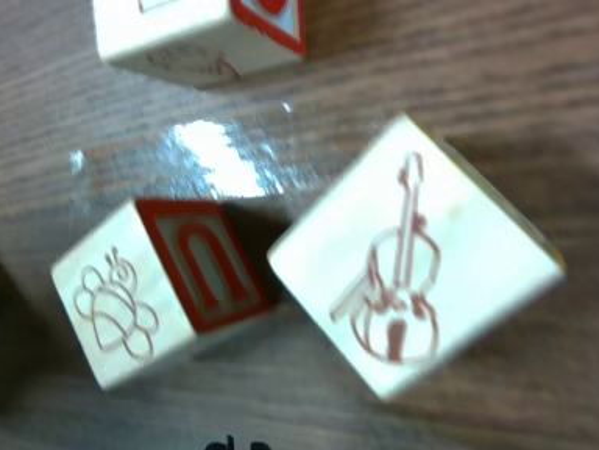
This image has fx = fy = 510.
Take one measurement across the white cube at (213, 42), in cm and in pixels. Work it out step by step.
Actual size: about 4.0 cm
Opposite edges: (97, 42), (304, 42)
Size in pixels = 304 - 97 = 207 px
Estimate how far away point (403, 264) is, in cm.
7.0
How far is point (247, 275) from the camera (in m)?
0.115
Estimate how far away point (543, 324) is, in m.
0.088
